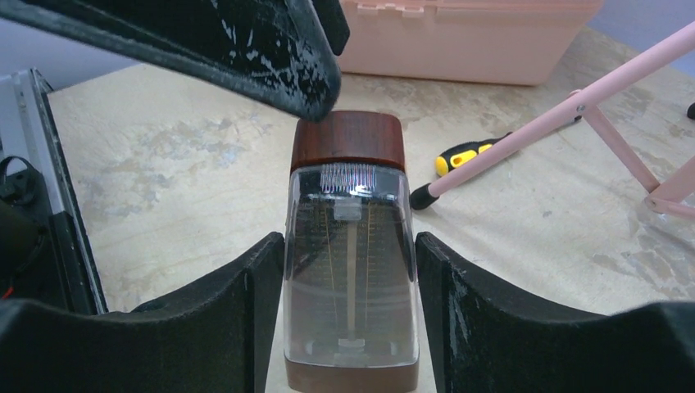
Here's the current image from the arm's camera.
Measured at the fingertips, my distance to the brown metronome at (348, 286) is 30mm.
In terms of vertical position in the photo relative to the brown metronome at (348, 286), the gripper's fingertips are further up.
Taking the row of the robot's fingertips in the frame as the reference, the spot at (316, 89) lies above it.
